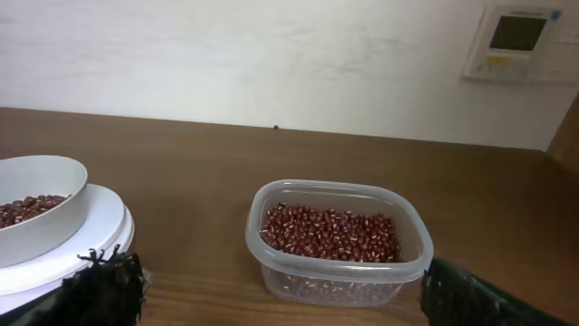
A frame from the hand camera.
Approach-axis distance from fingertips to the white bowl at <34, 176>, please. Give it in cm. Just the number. 19.4
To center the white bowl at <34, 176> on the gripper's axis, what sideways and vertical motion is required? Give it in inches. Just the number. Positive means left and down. (+10.3, +2.6)
